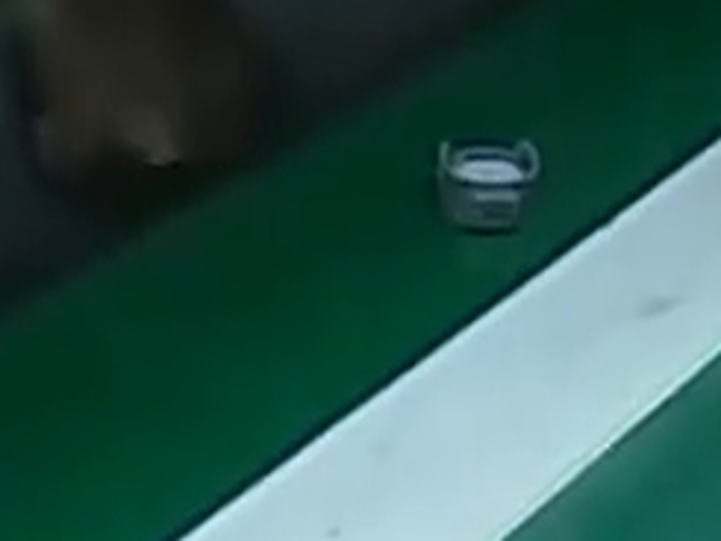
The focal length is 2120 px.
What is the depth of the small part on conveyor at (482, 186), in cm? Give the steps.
Edge pixels: (436, 169), (540, 169)
Actual size ≈ 2.8 cm
Apparent size = 540 - 436 = 104 px
Depth = focal length · actual size / apparent size = 2120 · 2.8 / 104 = 57.1 cm
